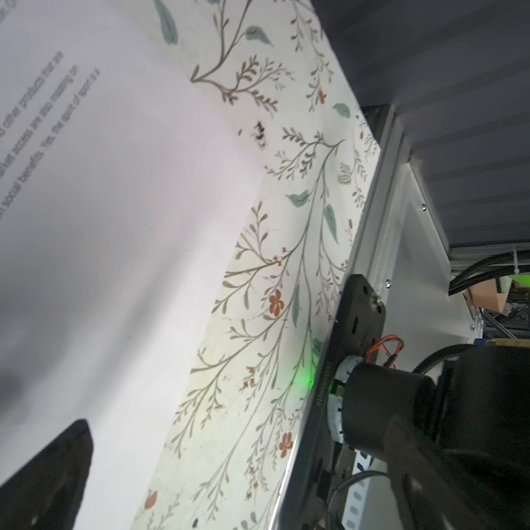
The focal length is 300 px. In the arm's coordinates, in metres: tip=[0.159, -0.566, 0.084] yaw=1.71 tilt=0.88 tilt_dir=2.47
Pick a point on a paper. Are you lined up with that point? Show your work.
Paper: pixel (35, 184)
Going straight down, the gripper lands at: (146, 390)
Error right in the image ~ -0.048 m
Error up in the image ~ 0.082 m
Image right, in the arm's axes = (cos(yaw), sin(yaw)) = (cos(1.71), sin(1.71)) = (-0.139, 0.990)
Image up, in the arm's axes = (-sin(yaw), cos(yaw)) = (-0.990, -0.139)
Move = error right * image right + error up * image up = -0.048 * (-0.139, 0.990) + 0.082 * (-0.990, -0.139) = (-0.075, -0.059) m
New position = tip + move = (0.159, -0.566) + (-0.075, -0.059) = (0.084, -0.625) m
Distance to move = sqrt((-0.075)**2 + (-0.059)**2) = 0.095 m
Lined up (within 0.02 m)? 0.095 >= 0.02, so no
